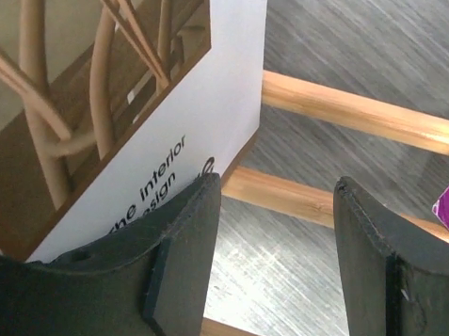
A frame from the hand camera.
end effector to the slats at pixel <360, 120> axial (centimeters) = 4.4
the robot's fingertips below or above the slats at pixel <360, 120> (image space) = below
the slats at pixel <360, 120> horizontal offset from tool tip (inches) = right 1.5
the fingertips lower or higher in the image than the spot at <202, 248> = higher
